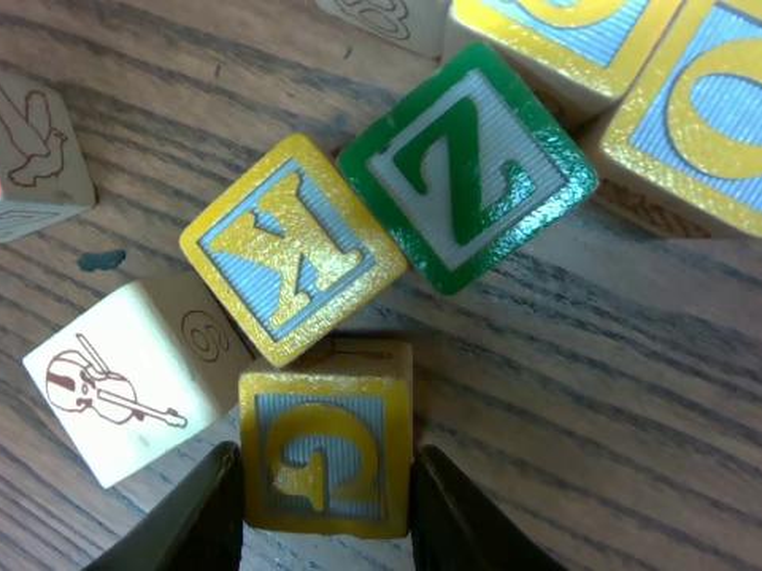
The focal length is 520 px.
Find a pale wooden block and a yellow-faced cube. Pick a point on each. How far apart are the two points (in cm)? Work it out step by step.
Pale wooden block: pixel (134, 371), depth ≈ 9.5 cm
Yellow-faced cube: pixel (327, 405), depth ≈ 8.7 cm
Gap in the image plane ≈ 3.6 cm
Depth gap = 9.5 - 8.7 = 0.8 cm
Distance = √(gap in the image plane² + depth gap²) = √(3.6² + 0.8²) = 3.7 cm
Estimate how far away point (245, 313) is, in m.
0.090
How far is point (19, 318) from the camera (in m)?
0.132
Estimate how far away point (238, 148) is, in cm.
11.8
